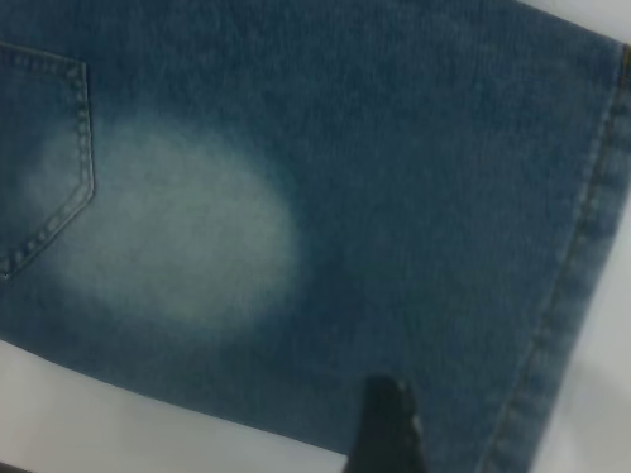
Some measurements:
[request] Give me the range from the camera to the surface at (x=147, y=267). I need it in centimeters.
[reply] Approximately 37.7 cm.
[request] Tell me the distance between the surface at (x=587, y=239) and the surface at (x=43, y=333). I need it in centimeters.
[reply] Approximately 26.0 cm.
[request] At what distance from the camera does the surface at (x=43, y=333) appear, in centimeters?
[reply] Approximately 38.5 cm.
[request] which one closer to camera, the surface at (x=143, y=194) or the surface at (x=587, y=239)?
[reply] The surface at (x=587, y=239).
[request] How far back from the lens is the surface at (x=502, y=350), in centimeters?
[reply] Approximately 32.1 cm.
